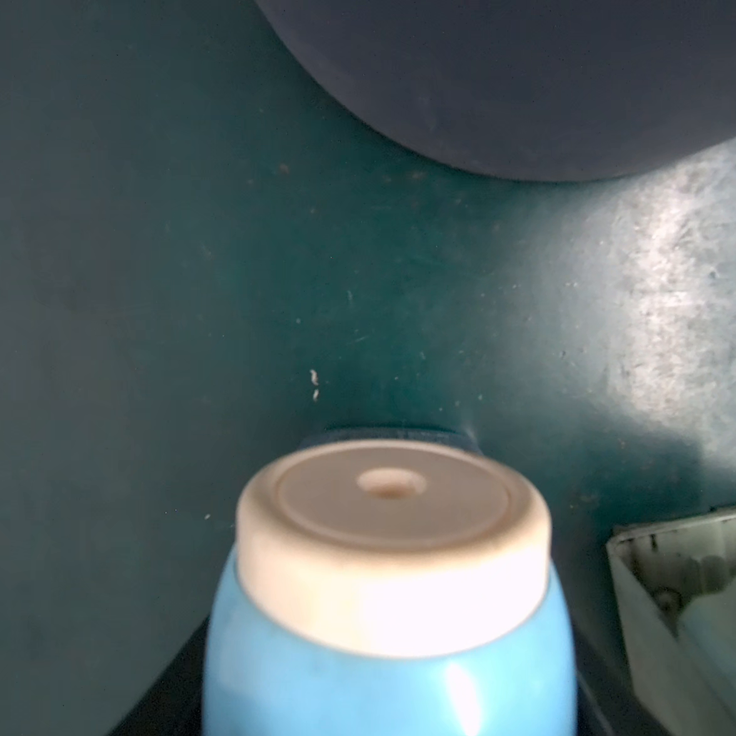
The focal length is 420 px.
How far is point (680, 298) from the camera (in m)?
0.119
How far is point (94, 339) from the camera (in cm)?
13.1
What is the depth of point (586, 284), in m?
0.120
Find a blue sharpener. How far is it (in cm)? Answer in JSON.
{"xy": [389, 650], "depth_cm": 5.4}
